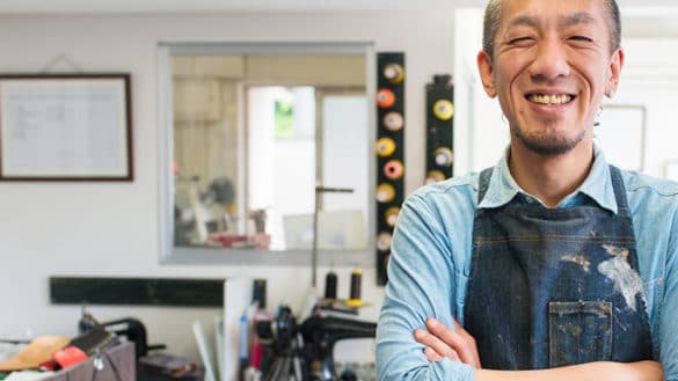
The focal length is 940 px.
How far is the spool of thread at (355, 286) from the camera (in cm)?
416.8
